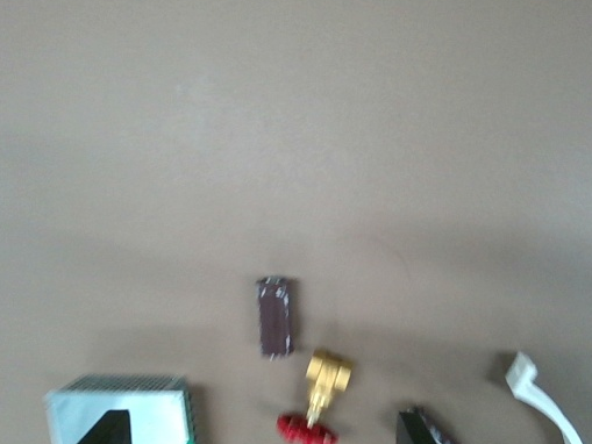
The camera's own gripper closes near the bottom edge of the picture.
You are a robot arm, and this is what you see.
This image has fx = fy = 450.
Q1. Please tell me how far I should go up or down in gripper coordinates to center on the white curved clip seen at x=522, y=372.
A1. 31 millimeters down

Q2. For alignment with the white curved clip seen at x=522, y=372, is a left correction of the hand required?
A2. nope

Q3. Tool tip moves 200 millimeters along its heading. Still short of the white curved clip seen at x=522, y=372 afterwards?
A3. nope

